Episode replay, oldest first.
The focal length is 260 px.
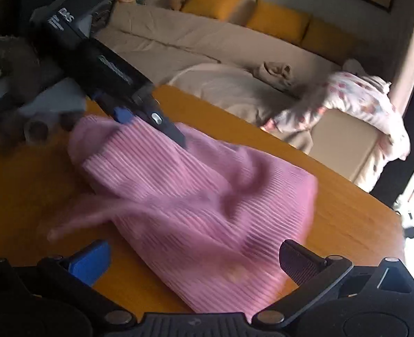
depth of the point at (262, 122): 92.0 cm
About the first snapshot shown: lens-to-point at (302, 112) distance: 81.5 cm
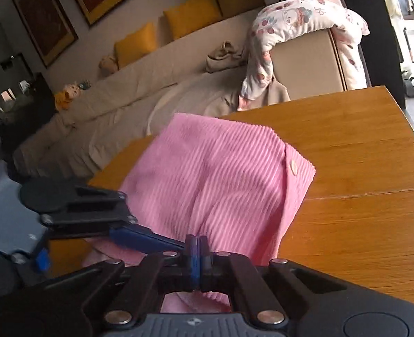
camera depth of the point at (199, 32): 145.2 cm
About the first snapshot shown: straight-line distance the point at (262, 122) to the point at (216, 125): 50.8 cm
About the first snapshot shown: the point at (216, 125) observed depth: 45.6 cm
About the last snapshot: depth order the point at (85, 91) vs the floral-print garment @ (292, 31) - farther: The point at (85, 91)
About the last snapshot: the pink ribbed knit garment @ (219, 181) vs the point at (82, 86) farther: The point at (82, 86)
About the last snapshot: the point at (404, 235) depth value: 14.8 cm
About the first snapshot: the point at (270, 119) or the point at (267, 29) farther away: The point at (267, 29)
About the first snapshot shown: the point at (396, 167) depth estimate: 109.4 cm
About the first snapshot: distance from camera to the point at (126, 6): 189.3 cm
